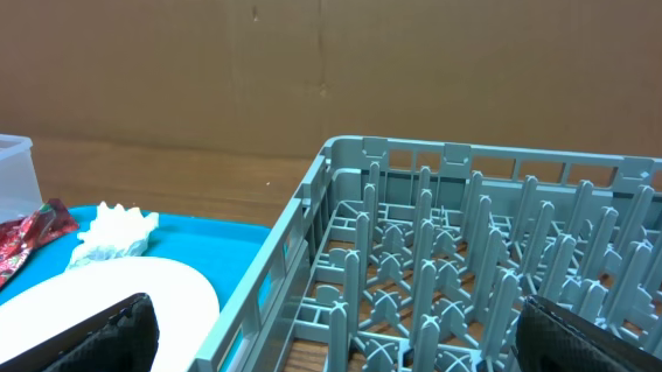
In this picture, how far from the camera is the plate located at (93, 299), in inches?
13.3 in
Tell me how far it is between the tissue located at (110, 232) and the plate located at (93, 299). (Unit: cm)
8.3 cm
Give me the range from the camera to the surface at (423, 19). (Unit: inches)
20.2 in
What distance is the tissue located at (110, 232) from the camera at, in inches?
15.7 in
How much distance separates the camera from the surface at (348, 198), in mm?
464 mm
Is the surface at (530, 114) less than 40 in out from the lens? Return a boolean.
True
